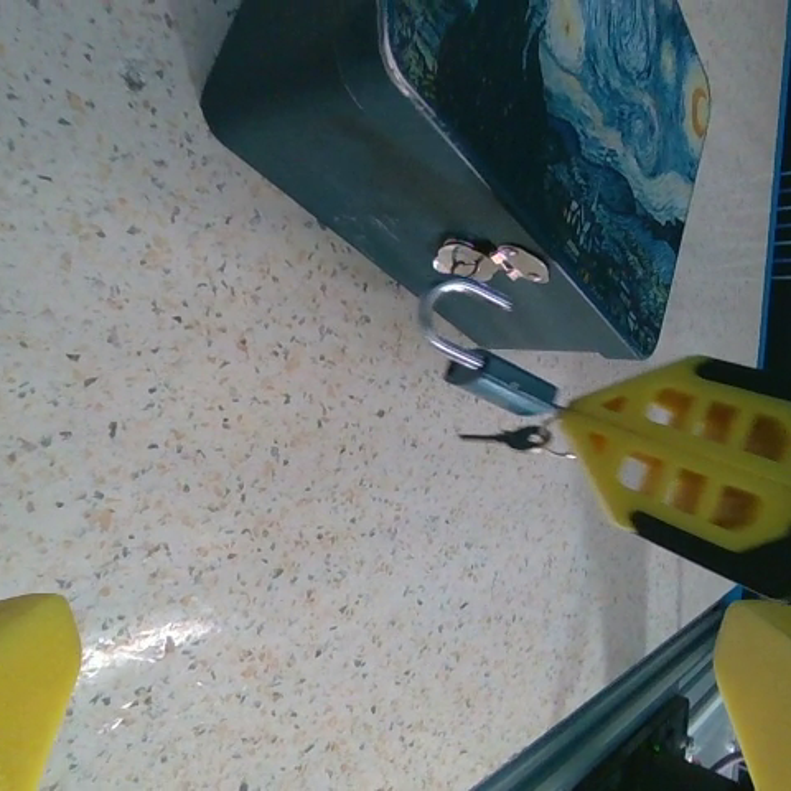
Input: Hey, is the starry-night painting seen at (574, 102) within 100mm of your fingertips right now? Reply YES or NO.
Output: NO
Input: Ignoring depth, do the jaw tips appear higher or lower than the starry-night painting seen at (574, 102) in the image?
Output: lower
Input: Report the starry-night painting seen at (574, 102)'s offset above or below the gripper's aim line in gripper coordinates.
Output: 64mm up
